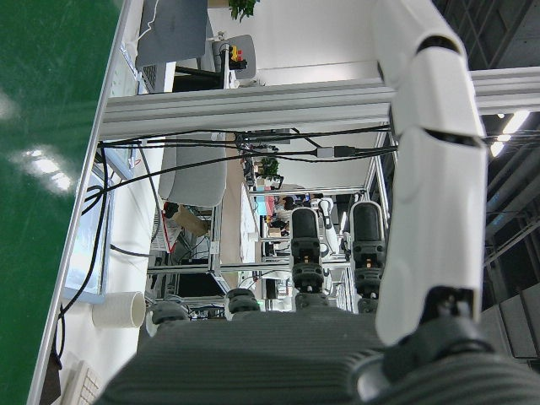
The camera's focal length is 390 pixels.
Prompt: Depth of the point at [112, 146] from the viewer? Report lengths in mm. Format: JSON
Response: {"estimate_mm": 585}

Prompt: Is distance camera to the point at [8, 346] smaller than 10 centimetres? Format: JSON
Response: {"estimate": false}

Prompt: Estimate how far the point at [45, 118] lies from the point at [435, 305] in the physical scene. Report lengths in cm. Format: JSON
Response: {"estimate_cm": 32.7}

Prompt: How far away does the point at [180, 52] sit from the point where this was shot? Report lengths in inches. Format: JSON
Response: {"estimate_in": 46.4}

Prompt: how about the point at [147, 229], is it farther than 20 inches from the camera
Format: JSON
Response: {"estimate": true}

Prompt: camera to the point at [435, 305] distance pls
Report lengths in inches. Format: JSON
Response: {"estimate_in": 3.0}

